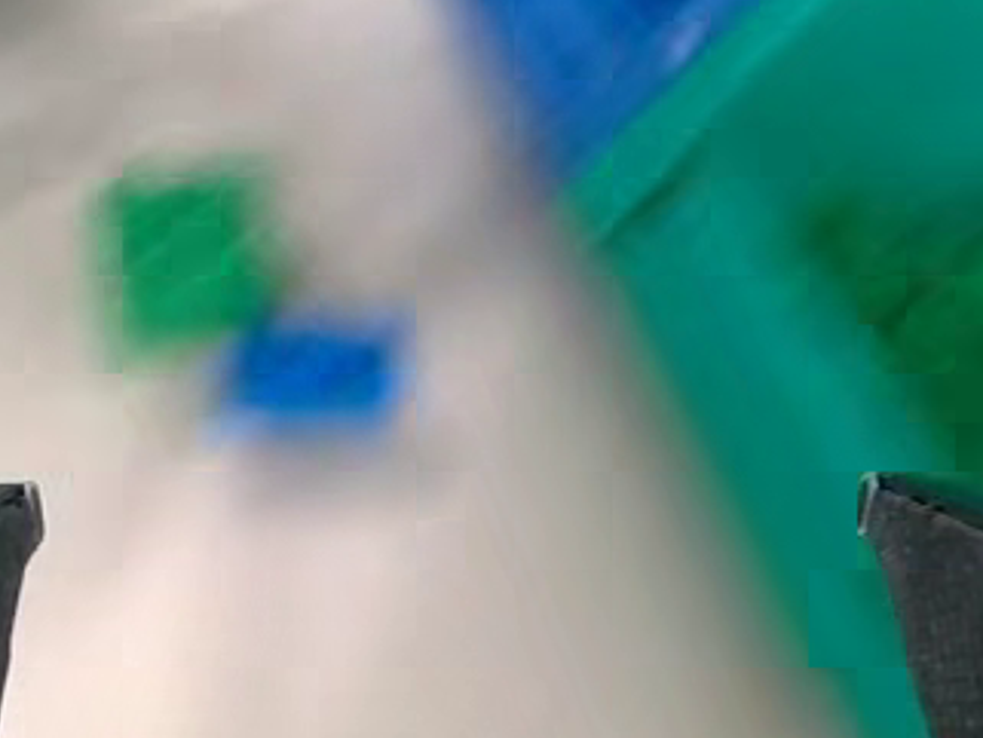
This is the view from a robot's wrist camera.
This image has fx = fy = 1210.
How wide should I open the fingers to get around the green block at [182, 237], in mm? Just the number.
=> 32
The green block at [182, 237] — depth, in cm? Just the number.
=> 22.7
